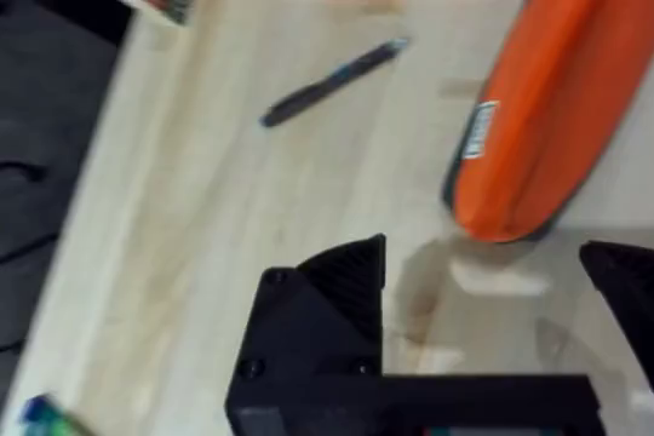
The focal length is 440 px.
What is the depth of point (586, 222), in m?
0.29
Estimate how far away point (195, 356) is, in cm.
38.2
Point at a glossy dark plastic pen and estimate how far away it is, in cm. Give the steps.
Pixel: (316, 91)
Endpoints: (262, 122), (405, 39)
Apparent span = √((405 − 262)² + (122 − 39)²) = 165 px
Real span ≈ 14.3 cm
Depth = focal length × real span / apparent span = 440 × 14.3 / 165 = 38.1 cm
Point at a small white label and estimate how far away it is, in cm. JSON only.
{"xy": [477, 147], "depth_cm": 25.2}
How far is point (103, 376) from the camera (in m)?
0.41
